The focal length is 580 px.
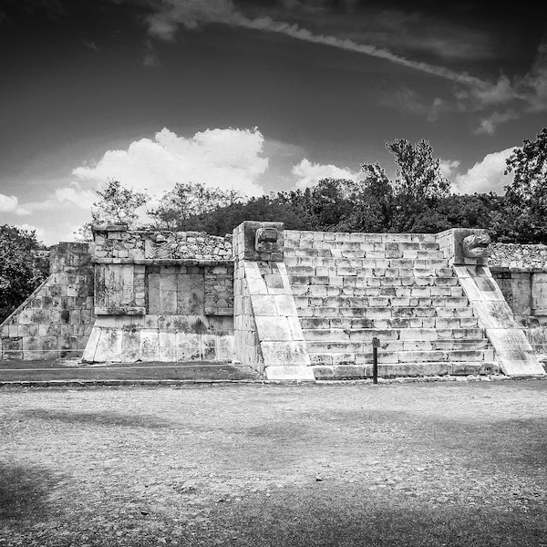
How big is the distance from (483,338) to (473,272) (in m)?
2.11

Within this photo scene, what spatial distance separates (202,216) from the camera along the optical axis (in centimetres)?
3644

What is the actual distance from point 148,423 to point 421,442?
9.00 ft

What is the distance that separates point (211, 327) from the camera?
41.6 ft

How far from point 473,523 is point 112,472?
250 centimetres

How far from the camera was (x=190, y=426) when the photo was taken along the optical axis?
593 centimetres

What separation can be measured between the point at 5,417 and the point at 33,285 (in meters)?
11.6

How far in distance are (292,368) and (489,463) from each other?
5.18m

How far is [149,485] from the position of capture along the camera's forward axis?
3963mm

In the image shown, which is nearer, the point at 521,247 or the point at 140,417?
the point at 140,417

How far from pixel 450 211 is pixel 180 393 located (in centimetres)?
3181

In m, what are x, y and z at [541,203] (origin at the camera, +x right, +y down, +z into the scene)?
(12.55, -3.26, 27.27)

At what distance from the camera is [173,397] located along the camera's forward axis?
771 cm

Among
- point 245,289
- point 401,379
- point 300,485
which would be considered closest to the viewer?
point 300,485

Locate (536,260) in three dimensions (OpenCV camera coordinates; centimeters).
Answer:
(661, -33, 1466)

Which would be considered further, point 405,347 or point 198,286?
point 198,286

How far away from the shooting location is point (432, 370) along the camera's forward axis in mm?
10000

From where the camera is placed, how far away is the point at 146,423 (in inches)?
237

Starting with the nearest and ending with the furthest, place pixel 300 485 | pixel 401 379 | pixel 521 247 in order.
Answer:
pixel 300 485 < pixel 401 379 < pixel 521 247

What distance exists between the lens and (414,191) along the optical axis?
38125 millimetres

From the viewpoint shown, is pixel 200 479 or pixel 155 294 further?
pixel 155 294

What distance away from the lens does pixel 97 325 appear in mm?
12273

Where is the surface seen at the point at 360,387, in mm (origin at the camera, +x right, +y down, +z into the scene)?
(1321, 1736, 8852)
